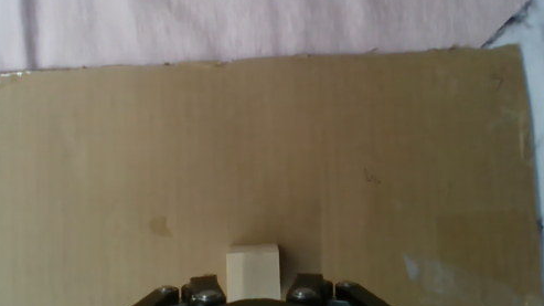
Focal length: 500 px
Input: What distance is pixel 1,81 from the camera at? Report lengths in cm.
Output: Approx. 31.9 cm
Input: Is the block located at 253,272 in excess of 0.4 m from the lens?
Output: No
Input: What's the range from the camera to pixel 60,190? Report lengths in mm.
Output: Approx. 316 mm
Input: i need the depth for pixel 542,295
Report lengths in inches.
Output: Approx. 12.8 in
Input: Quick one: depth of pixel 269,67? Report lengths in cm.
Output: Approx. 32.5 cm
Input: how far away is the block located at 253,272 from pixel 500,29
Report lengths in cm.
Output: Approx. 22.8 cm
